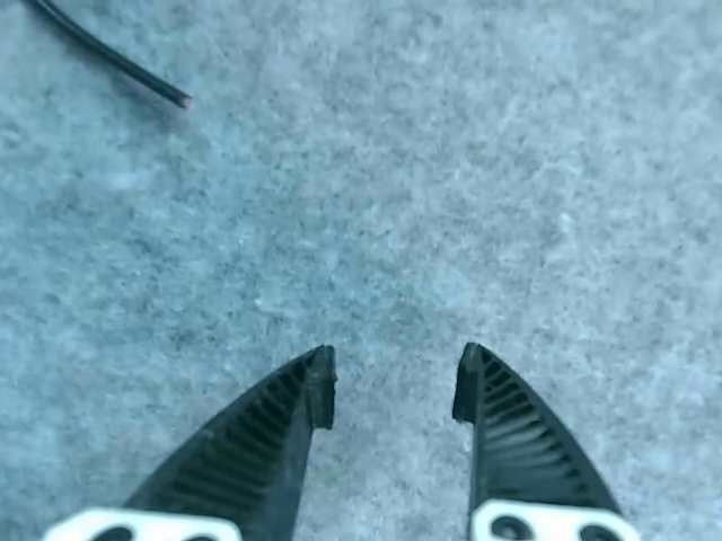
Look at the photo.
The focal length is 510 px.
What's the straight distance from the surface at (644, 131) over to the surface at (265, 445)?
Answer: Approximately 12.3 cm
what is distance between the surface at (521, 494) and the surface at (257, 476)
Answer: Approximately 4.3 cm
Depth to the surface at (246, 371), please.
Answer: Approximately 13.1 cm
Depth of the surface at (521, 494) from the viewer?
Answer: Approximately 8.1 cm
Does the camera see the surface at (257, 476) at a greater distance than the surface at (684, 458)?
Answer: No
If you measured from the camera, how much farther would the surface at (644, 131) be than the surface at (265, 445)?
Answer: Approximately 4.4 cm
